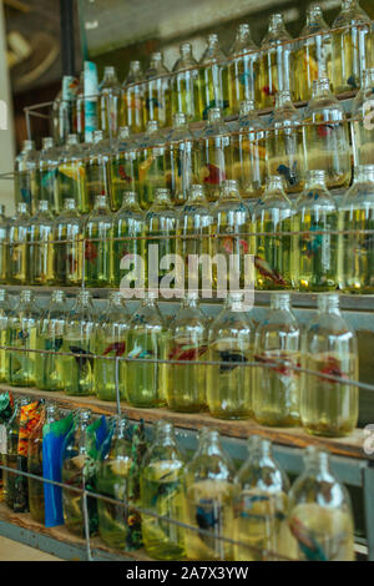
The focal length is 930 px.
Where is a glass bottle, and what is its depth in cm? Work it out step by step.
Pixel: (332, 362)
Endpoints: (329, 293), (330, 437)
Apparent size = √((330 − 329)² + (437 − 293)²) = 144 px
Real size ≈ 17.8 cm
Distance from the camera = focal length × real size ÷ apparent size = 930 × 17.8 ÷ 144 = 115.0 cm
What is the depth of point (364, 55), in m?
1.42
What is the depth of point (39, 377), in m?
1.51
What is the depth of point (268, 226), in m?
1.31
